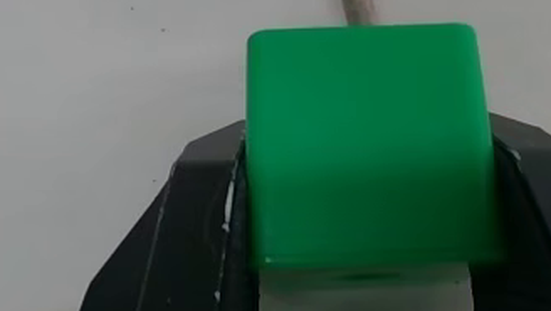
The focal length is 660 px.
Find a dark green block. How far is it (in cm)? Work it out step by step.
Location: (368, 143)
Endpoints: (360, 27), (378, 273)
Size in the image = sqrt((378 - 360)^2 + (273 - 27)^2) = 247 px
True size: about 2.9 cm
Distance = focal length * true size / size in the image = 660 * 2.9 / 247 = 7.7 cm
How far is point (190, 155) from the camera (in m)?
0.077
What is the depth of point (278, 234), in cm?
7.2
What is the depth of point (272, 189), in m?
0.074
